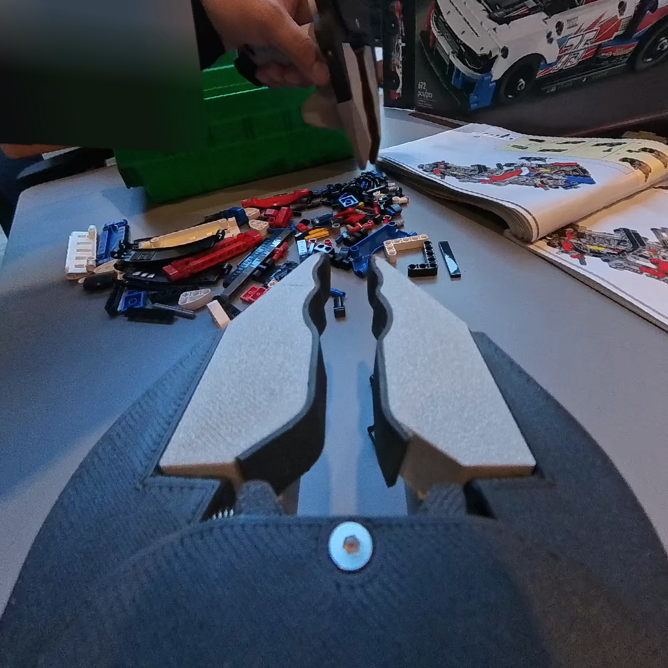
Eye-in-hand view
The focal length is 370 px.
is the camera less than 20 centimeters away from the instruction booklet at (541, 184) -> No.
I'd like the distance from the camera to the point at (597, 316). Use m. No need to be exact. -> 0.23
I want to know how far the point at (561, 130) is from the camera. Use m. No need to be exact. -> 0.42
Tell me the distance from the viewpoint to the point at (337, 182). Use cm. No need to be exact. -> 42
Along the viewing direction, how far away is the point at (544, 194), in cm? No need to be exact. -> 30
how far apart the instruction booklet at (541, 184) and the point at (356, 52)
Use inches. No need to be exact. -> 8
